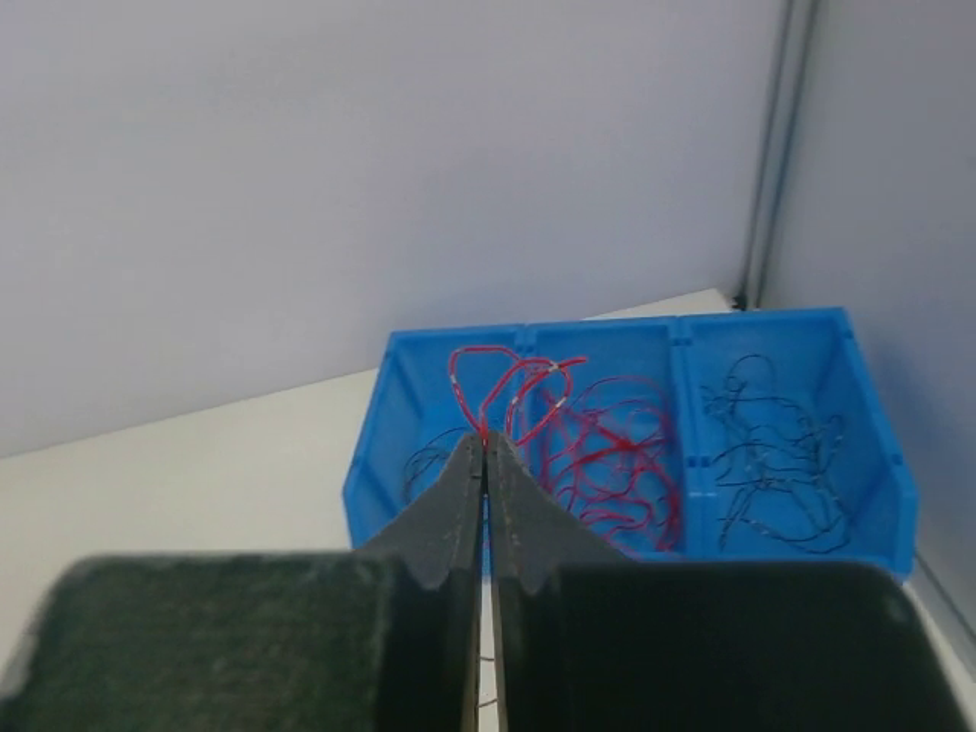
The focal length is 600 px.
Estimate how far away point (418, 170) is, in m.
0.606
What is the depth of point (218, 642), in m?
0.031
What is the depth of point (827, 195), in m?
0.581
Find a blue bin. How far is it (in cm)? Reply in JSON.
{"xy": [818, 441], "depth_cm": 57.1}
